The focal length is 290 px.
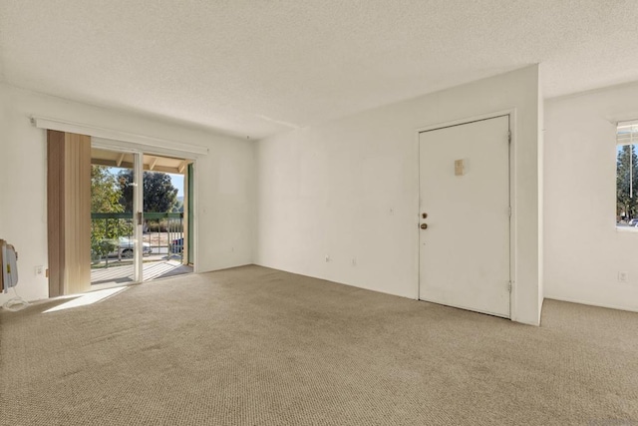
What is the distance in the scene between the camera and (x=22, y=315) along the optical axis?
3.02 m

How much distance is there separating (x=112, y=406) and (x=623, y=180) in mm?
5409

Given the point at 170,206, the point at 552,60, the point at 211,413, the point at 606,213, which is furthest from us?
the point at 170,206

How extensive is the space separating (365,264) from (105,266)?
389 centimetres

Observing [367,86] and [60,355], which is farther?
[367,86]

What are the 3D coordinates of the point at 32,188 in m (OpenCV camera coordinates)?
(-3.53, -0.31, 3.51)

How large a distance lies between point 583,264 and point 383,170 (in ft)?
8.91

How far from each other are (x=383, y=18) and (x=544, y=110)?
294 cm

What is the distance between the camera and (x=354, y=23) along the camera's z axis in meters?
2.24

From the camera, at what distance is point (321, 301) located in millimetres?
3574

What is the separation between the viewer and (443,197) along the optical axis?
11.3 ft

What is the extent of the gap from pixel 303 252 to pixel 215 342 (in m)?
2.77

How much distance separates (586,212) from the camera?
11.5 feet

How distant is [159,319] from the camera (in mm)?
2953

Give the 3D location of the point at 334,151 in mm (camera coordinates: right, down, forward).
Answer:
(250, -998, 4613)

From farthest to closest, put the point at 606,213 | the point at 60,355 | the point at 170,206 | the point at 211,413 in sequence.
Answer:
the point at 170,206 → the point at 606,213 → the point at 60,355 → the point at 211,413

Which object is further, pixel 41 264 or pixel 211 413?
pixel 41 264

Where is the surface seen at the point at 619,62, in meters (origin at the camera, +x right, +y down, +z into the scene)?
(2.95, -1.48, 2.80)

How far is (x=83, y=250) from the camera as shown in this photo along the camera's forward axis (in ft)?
12.7

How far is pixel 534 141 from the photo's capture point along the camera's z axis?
2.82 meters

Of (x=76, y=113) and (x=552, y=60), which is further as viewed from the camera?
(x=76, y=113)

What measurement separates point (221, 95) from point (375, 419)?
3672mm

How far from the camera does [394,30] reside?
2320 millimetres
